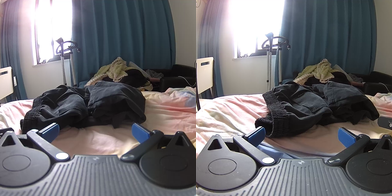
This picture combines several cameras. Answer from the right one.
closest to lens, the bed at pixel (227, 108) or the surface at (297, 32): The bed at pixel (227, 108)
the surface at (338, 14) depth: 1.26 m
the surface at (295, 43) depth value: 1.42 m
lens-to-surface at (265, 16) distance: 1.36 m
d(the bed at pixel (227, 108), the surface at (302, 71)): 1.16 m
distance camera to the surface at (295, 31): 1.36 m
